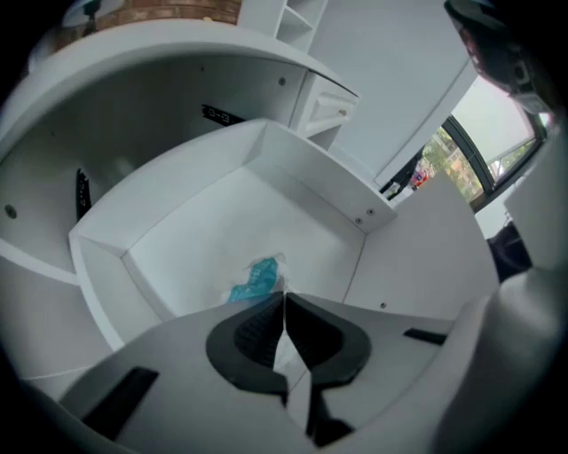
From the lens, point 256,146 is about 8.6in away.
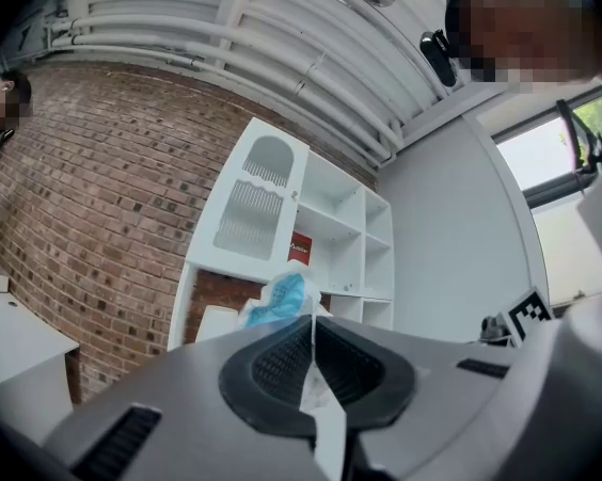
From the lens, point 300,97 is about 39.2in away.
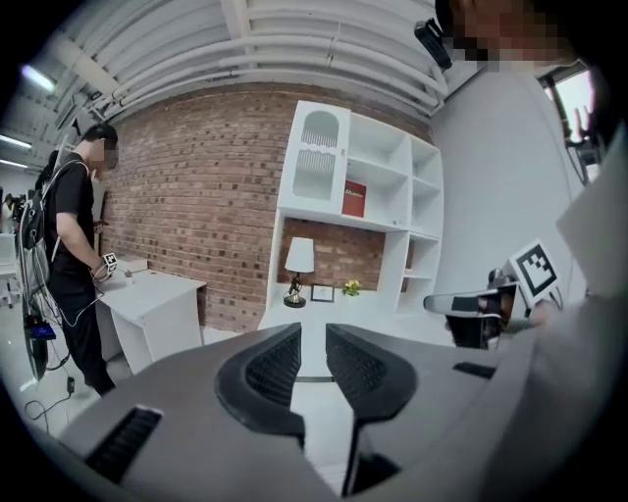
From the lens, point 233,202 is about 37.1in away.
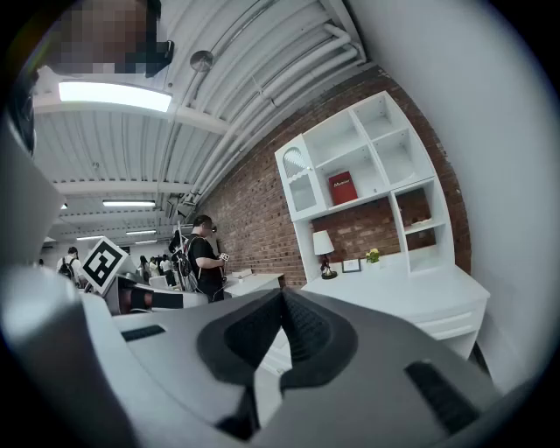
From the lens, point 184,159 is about 85.7in away.
